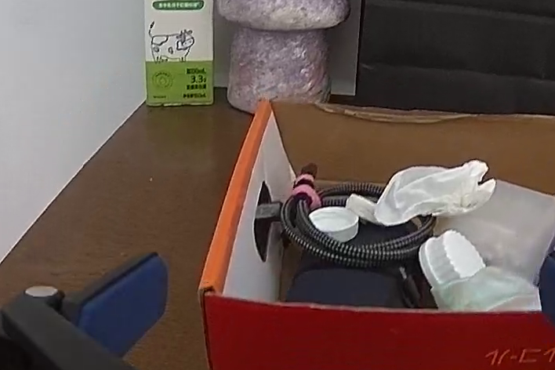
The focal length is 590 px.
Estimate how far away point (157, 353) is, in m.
0.272
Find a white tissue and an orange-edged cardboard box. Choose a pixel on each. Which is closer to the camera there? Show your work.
White tissue: at (418, 190), depth ≈ 31.4 cm
Orange-edged cardboard box: at (278, 356), depth ≈ 22.4 cm
Comparison: 22.4 < 31.4
Closer to the camera: orange-edged cardboard box
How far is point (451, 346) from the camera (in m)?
0.223
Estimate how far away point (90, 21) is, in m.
0.668
